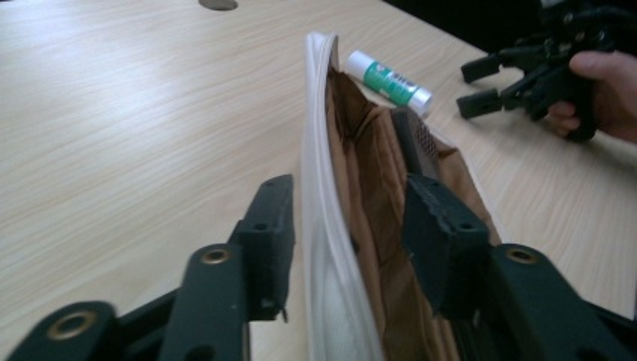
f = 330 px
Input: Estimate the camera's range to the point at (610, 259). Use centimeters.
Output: 25.6 centimeters.
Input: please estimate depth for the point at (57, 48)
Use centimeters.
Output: 30.5 centimeters.
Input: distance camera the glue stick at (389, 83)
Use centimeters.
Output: 33.0 centimeters.
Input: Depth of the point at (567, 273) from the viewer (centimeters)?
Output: 24.0 centimeters.
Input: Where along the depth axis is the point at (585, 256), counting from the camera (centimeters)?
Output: 25.4 centimeters.
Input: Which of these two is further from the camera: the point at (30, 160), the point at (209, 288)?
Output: The point at (30, 160).
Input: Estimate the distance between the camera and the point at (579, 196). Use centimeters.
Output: 30.1 centimeters.
